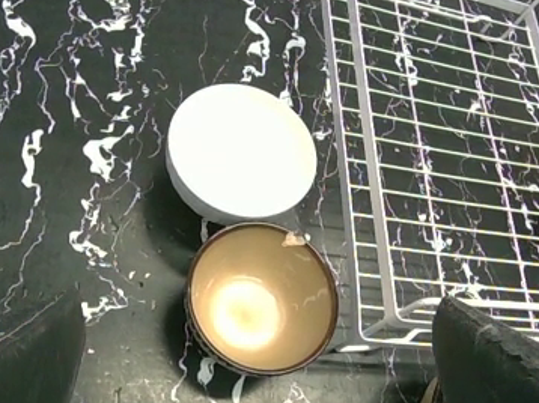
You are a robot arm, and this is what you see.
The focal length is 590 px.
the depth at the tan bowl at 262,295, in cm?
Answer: 46.2cm.
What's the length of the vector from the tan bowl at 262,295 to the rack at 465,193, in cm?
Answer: 25.7cm.
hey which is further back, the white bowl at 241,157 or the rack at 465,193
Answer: The rack.
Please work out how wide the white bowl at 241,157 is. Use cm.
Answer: 11.7cm.
